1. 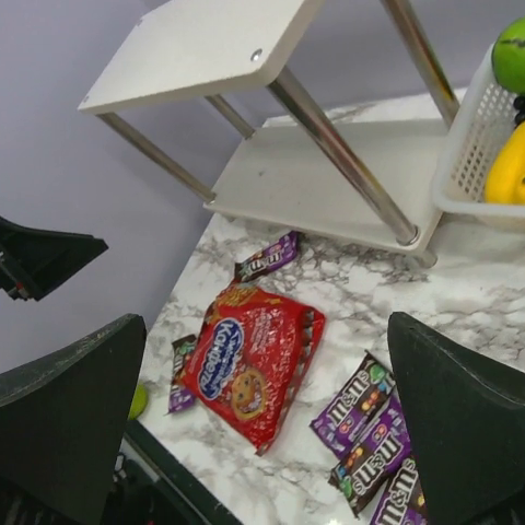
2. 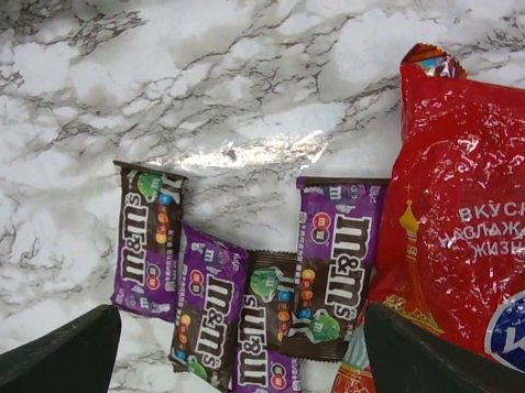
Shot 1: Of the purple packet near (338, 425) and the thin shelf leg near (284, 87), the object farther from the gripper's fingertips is the purple packet.
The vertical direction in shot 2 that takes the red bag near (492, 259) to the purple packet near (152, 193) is up.
